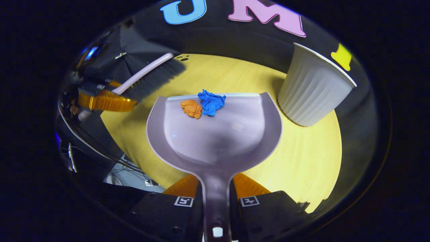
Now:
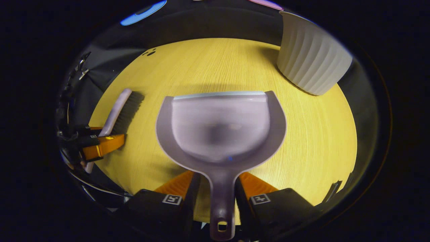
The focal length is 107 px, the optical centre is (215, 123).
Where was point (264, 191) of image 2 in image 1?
on the gripper
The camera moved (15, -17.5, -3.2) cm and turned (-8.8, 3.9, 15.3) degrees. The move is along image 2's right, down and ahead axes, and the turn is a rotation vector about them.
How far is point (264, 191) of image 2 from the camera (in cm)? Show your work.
Match in image 1: it moves with the camera, so can't triangulate
Estimated depth ~ 7.0 cm
